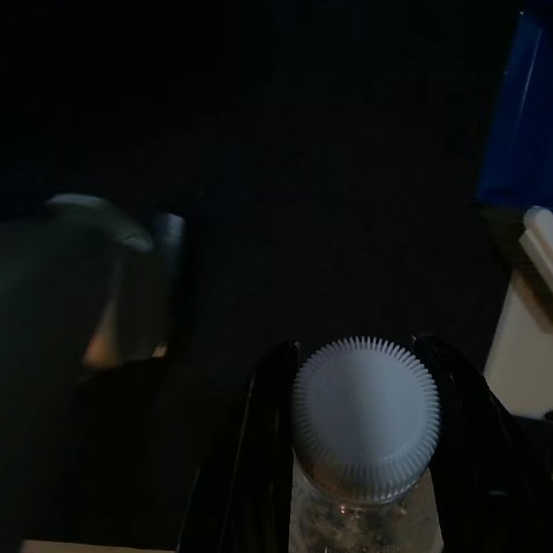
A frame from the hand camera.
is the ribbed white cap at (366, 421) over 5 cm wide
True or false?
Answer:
false
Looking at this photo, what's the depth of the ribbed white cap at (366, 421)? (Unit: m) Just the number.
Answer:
0.076
